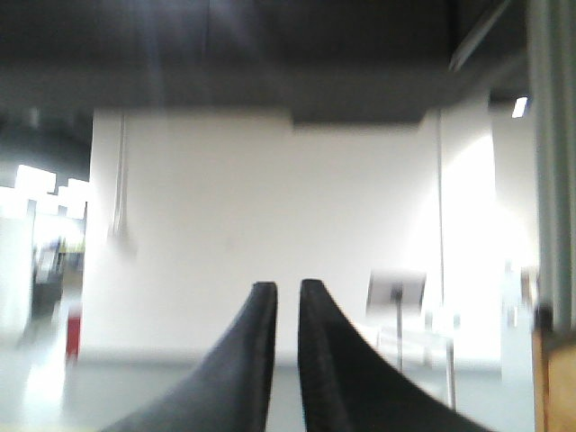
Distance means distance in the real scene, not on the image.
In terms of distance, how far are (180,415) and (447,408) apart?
38mm

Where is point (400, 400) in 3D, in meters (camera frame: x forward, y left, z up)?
(0.065, -0.016, -0.028)

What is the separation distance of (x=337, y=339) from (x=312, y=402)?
1.9 cm

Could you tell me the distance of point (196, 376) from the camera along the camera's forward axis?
6.9 cm

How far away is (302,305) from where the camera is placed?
0.10 metres

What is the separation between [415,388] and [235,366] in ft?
0.09

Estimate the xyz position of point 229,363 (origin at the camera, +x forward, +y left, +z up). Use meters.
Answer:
(0.075, 0.010, -0.027)

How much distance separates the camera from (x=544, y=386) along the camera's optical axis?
138.7 cm

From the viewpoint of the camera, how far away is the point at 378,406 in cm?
6.2

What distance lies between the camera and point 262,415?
64mm

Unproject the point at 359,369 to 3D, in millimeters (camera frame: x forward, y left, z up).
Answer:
(73, -12, -27)

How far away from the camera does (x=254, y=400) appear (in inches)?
2.51

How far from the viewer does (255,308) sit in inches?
3.73

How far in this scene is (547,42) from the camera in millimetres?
1537

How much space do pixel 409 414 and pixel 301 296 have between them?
0.04 m

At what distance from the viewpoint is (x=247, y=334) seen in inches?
3.29
